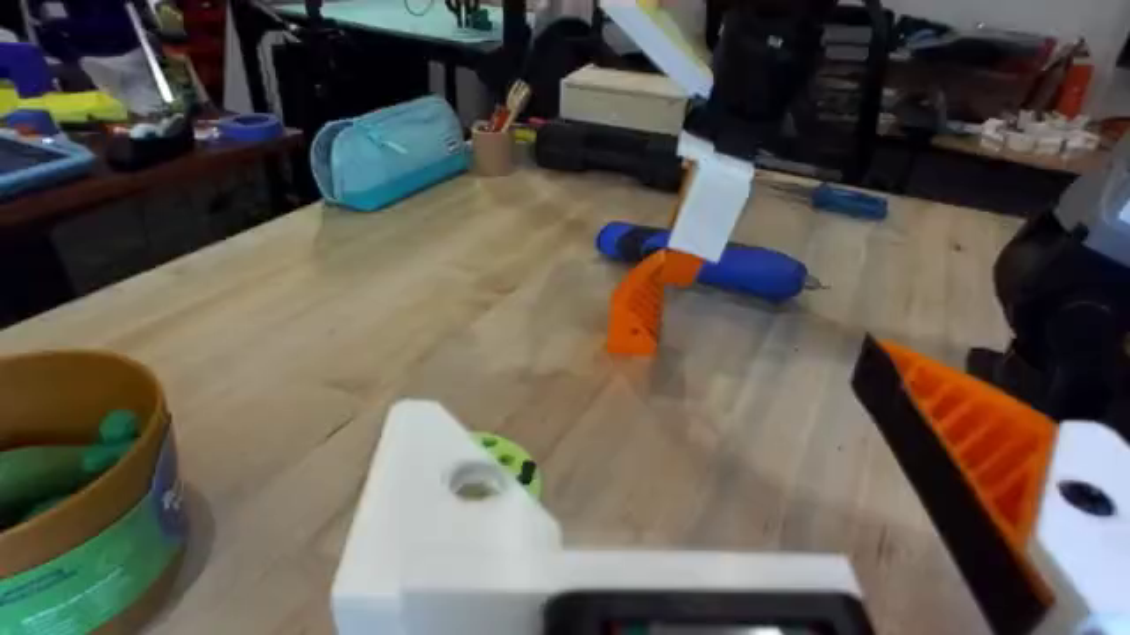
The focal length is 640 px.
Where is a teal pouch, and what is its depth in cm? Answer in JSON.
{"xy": [391, 150], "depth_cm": 76.8}
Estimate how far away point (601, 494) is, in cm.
39.4
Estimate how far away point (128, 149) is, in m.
1.144
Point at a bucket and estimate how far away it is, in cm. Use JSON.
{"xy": [106, 528], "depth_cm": 27.5}
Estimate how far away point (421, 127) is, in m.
0.806
